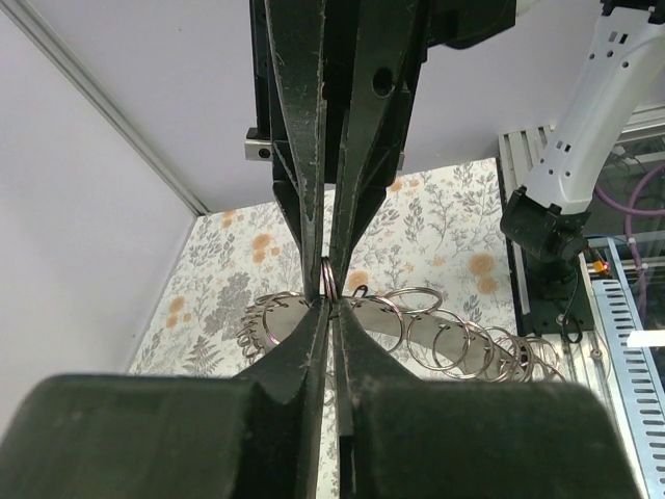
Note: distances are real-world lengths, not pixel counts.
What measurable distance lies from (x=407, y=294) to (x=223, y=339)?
1.129 feet

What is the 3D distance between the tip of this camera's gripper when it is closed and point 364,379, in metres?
0.074

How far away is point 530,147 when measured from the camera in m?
0.723

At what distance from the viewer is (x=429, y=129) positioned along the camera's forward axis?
781 millimetres

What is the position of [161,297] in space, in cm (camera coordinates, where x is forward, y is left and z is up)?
(88.3, 38.1, -9.4)

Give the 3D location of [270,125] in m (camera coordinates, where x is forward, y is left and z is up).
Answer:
(0.191, 0.031, 0.062)

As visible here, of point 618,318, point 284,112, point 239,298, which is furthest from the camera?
point 239,298

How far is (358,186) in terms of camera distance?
0.147 metres

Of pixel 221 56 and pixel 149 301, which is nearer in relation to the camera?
pixel 221 56

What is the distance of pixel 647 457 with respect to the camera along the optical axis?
16.02 inches

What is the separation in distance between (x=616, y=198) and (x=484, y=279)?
0.233 meters

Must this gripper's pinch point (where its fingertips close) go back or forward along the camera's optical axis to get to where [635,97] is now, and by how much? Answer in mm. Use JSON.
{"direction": "forward", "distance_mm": 229}

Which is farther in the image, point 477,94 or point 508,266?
point 477,94

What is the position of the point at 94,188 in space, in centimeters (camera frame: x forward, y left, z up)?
(79.5, 47.9, 13.2)

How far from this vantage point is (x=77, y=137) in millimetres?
775

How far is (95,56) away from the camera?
2.467 feet

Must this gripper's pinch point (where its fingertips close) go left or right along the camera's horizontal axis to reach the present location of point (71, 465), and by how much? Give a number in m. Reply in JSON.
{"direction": "left", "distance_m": 0.016}

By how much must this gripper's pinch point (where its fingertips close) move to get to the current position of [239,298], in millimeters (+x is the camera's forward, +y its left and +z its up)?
(634, 182, -66)

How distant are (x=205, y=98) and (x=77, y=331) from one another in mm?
502

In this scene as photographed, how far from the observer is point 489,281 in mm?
596

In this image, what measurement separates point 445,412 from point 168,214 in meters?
1.028

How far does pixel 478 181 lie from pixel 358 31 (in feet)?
2.082

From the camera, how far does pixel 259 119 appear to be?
0.192 meters

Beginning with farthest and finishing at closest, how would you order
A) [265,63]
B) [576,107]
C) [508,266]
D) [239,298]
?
1. [239,298]
2. [508,266]
3. [576,107]
4. [265,63]

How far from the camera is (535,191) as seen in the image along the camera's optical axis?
45.9 centimetres

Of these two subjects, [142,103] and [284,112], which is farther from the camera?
[142,103]

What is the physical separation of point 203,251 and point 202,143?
23.9 cm
